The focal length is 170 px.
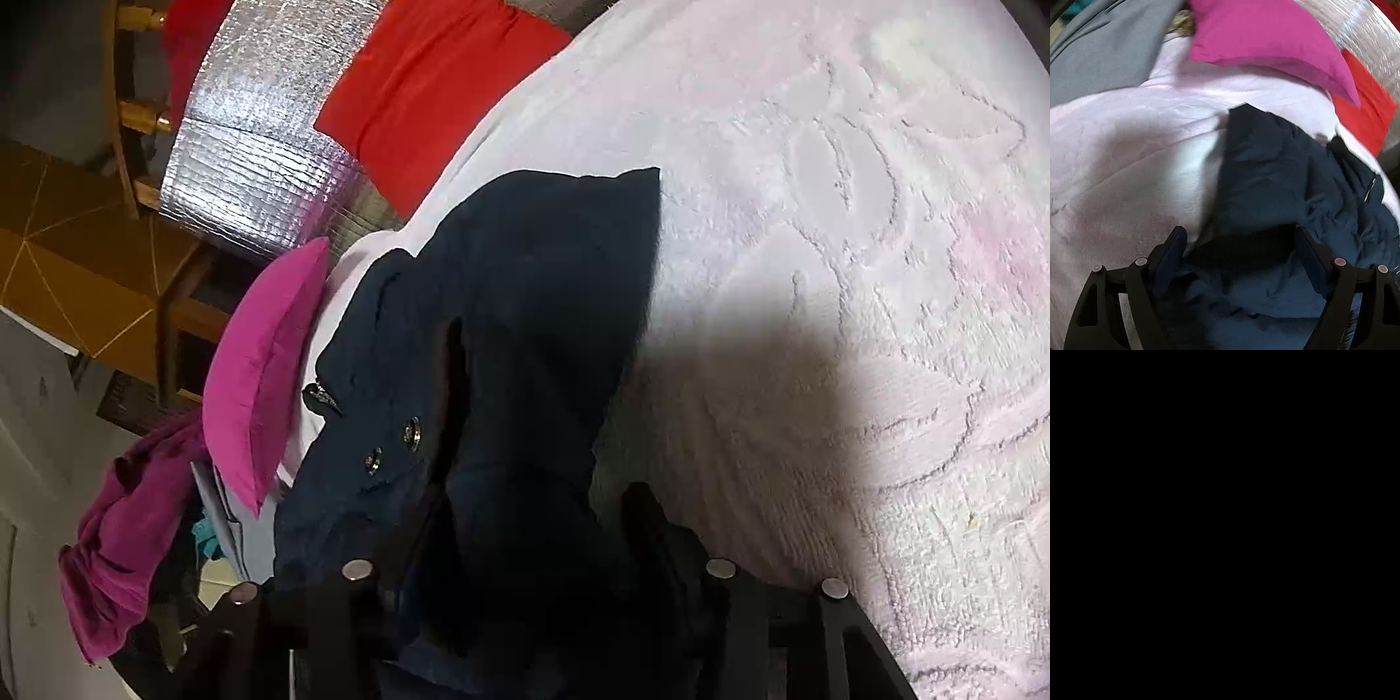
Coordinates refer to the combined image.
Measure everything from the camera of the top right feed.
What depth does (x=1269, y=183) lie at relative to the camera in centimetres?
11.7

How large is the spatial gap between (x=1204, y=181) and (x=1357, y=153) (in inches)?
17.91

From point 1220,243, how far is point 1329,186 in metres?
0.13

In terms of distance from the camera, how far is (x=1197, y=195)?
140 mm

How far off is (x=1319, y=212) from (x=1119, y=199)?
6.71 inches

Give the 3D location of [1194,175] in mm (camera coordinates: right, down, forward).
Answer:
(-27, 0, 150)

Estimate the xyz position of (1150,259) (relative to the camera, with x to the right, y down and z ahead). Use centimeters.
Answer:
(-4.0, 4.3, 7.3)

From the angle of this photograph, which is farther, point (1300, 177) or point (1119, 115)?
point (1119, 115)

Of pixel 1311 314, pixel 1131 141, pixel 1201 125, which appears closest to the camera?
pixel 1311 314

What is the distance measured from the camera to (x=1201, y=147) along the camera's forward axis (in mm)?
163

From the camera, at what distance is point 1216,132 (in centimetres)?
17.8

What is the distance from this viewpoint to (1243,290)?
0.08 metres

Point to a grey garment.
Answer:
[1094,54]

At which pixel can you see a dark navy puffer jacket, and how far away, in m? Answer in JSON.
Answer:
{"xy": [1281, 183], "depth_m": 0.121}

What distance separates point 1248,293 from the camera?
3.28 inches

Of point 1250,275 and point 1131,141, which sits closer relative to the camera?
point 1250,275

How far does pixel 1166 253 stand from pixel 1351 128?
64.1 centimetres

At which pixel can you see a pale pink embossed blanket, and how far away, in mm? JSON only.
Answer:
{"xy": [1104, 167], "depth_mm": 126}

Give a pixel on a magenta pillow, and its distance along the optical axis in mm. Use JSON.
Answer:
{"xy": [1260, 45], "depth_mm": 146}

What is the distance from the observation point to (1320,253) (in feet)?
0.23

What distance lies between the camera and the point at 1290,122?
21.6 cm

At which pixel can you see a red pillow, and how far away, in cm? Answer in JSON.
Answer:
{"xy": [1366, 107], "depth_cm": 43.8}
